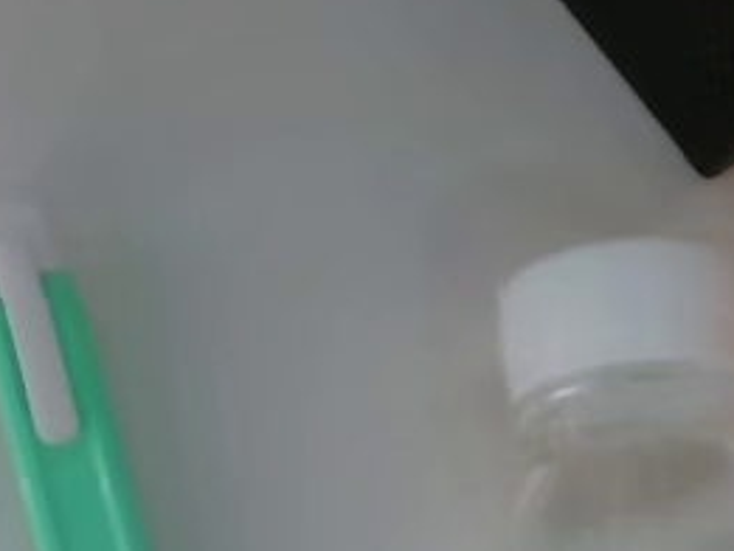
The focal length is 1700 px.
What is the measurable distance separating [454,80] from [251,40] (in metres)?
0.032

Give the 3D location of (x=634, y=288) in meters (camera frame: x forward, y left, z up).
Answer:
(0.215, -0.034, -0.002)

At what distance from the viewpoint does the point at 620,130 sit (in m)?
0.266

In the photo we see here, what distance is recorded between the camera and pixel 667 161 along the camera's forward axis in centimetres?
26.4

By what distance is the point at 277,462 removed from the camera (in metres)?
0.243

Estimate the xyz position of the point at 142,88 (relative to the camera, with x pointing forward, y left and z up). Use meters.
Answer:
(0.264, 0.034, 0.028)

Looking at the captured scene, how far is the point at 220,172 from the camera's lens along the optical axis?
260 mm

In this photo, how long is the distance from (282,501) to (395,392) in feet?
0.077

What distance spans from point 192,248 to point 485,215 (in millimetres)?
44

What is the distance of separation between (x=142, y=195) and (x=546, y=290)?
0.230ft

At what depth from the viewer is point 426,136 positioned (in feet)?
0.865

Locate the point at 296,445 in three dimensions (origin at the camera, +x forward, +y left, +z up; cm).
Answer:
(24.4, 1.0, -2.4)

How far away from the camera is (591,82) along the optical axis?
0.881 ft

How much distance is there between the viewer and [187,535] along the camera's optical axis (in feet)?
0.781

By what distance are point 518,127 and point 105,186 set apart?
2.51 inches

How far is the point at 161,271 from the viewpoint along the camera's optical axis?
9.97 inches

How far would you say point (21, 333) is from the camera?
0.776 ft

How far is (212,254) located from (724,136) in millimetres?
77
